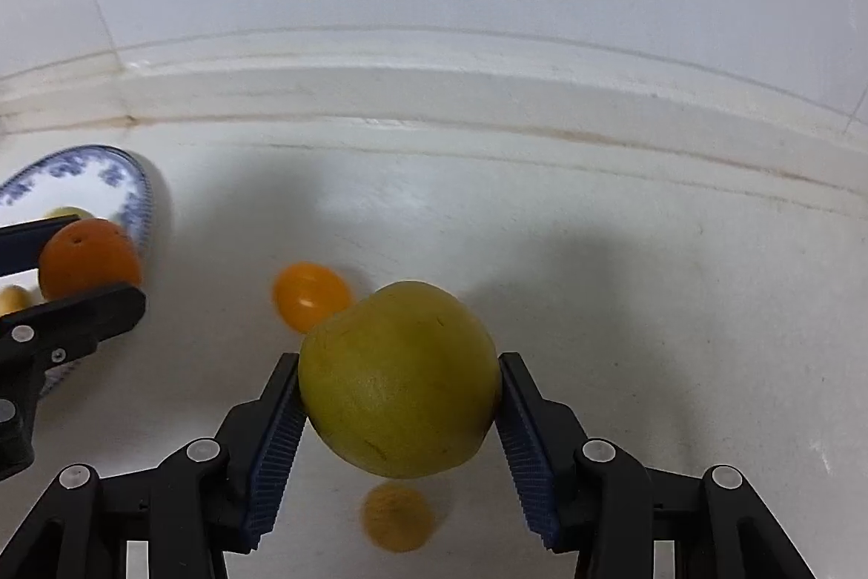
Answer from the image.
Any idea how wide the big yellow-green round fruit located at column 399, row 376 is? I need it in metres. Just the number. 0.046
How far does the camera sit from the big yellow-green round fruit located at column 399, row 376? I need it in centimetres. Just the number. 9.0
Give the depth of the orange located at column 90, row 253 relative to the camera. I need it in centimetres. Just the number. 12.5
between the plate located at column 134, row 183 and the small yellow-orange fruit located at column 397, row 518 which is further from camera plate
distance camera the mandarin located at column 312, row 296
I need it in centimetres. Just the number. 18.1
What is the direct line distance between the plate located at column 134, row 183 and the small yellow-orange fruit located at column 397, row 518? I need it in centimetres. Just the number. 24.1
